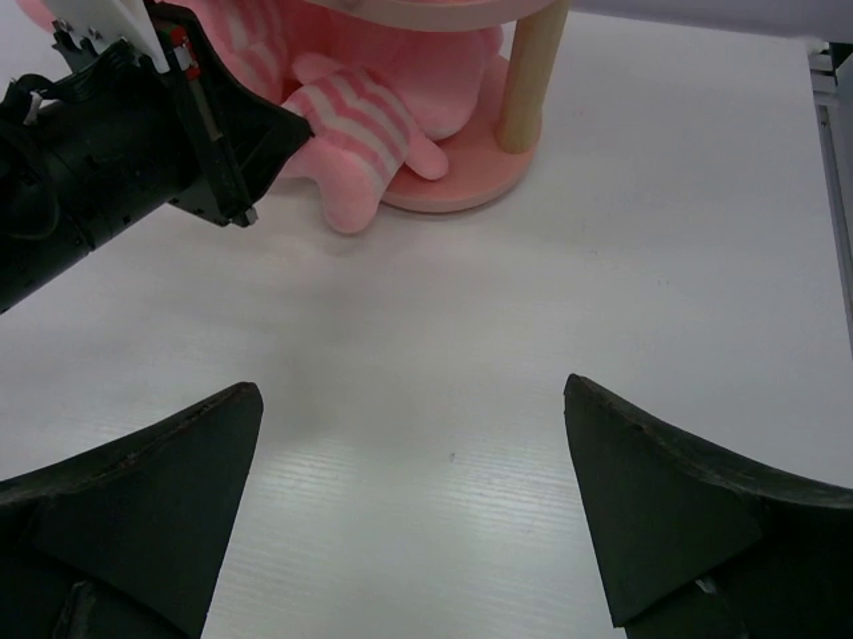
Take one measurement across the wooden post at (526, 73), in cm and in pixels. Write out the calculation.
Actual span: about 2.9 cm
Edges: (509, 69), (549, 78)
Apparent span = sqrt((549 - 509)^2 + (78 - 69)^2) = 41 px
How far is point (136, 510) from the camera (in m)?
0.087
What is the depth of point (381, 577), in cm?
32.9
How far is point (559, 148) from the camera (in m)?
0.465
